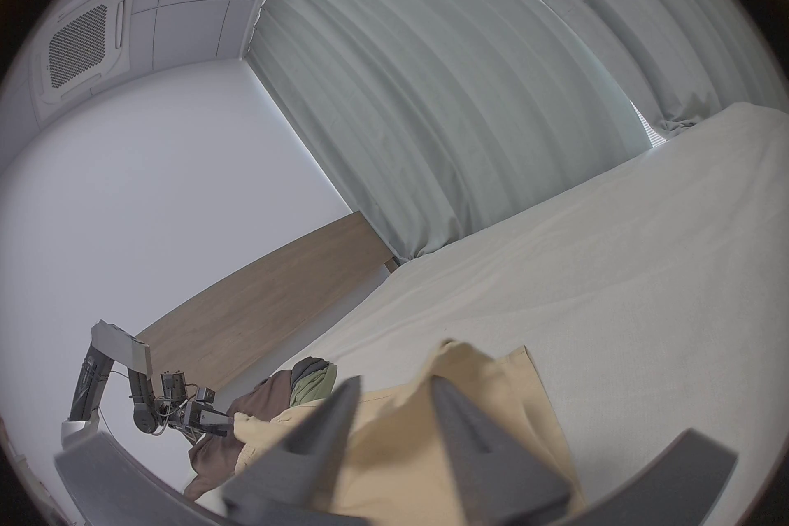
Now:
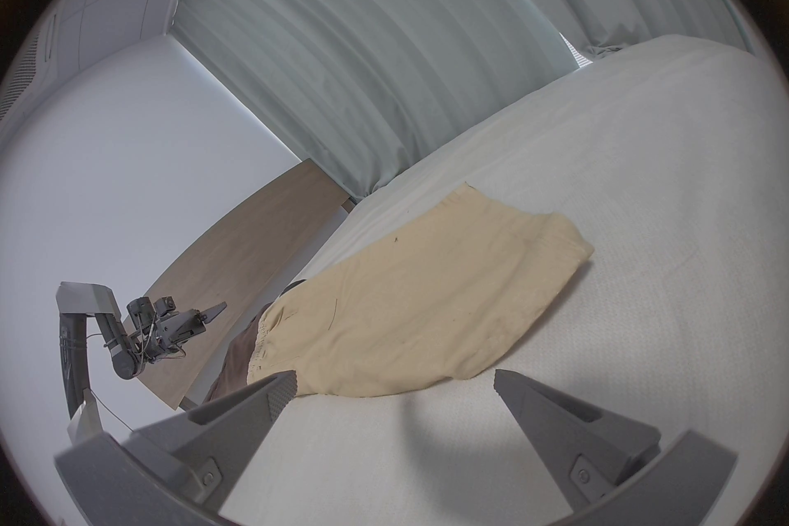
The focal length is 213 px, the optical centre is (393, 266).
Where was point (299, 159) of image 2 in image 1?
[349, 210]
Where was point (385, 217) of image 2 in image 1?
[420, 314]
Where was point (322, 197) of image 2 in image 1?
[365, 253]
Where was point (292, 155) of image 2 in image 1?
[344, 203]
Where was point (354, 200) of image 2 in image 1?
[398, 261]
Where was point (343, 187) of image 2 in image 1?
[388, 246]
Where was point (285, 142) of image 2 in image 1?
[338, 190]
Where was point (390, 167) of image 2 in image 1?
[439, 235]
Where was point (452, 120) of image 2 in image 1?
[510, 196]
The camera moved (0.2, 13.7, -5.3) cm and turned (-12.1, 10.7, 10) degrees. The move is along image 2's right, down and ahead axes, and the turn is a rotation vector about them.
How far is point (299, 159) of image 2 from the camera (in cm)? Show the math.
In image 1: (349, 210)
Lens distortion: too large to triangulate
Estimated depth ≈ 128.5 cm
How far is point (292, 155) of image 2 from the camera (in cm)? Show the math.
In image 1: (344, 203)
Lens distortion: too large to triangulate
Estimated depth ≈ 126.7 cm
